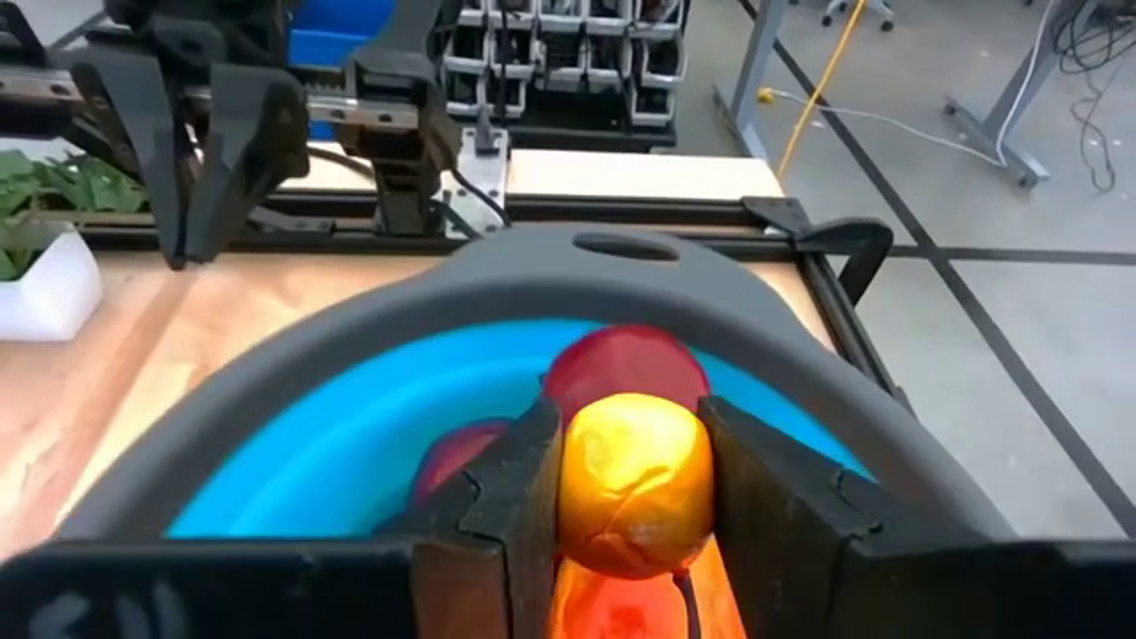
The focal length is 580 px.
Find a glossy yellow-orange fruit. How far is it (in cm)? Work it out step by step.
Position in the image: (636, 467)
Edges: (635, 394), (635, 577)
Size in pixels = 577 − 394 = 183 px
True size ≈ 2.8 cm
Distance from the camera = focal length × true size / size in pixels = 580 × 2.8 / 183 = 8.9 cm
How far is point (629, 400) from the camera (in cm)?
9.5
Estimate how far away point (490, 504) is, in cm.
6.5
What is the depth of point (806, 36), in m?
3.354
